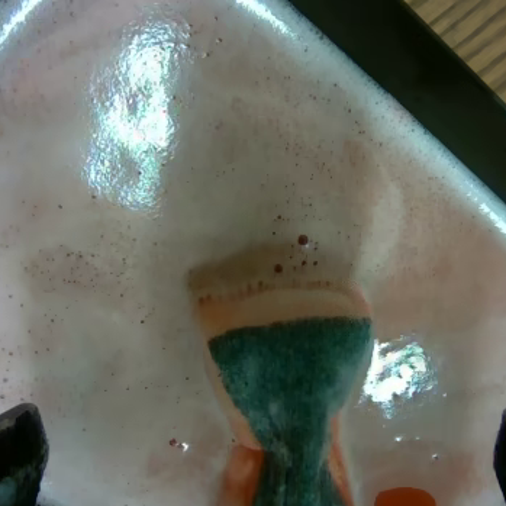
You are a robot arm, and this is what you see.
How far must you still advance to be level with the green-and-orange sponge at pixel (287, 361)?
1.2 in
